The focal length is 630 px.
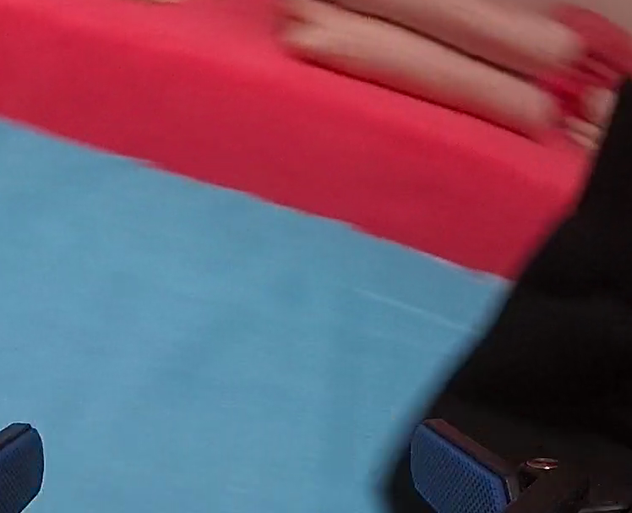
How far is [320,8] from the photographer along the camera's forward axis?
0.927m

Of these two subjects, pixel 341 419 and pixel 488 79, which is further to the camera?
pixel 488 79

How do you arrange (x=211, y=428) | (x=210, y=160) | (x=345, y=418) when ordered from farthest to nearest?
(x=210, y=160) → (x=345, y=418) → (x=211, y=428)

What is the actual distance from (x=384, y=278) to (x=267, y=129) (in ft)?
1.434

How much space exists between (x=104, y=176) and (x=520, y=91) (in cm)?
83.1

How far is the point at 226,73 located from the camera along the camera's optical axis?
0.821 m

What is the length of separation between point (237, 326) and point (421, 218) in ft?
1.954

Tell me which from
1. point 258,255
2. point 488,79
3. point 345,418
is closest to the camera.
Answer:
point 345,418

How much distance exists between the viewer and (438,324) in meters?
0.434

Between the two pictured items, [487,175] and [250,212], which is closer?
[250,212]

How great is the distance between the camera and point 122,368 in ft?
0.982

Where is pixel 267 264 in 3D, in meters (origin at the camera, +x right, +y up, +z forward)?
(-0.032, -0.006, 0.414)

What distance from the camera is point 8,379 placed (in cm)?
26.3

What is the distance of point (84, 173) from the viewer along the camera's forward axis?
0.413 metres

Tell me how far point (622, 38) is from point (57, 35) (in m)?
1.218

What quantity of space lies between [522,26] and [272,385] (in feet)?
2.841

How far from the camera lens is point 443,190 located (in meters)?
0.904

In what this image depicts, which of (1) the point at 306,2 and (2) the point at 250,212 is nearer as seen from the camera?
(2) the point at 250,212

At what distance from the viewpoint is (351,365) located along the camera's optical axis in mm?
368

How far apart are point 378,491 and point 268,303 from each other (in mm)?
136

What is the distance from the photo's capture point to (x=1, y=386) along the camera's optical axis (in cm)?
25.8

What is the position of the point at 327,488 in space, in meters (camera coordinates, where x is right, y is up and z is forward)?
(0.007, -0.110, 0.288)

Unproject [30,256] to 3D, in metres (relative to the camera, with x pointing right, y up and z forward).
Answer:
(-0.159, 0.001, 0.328)
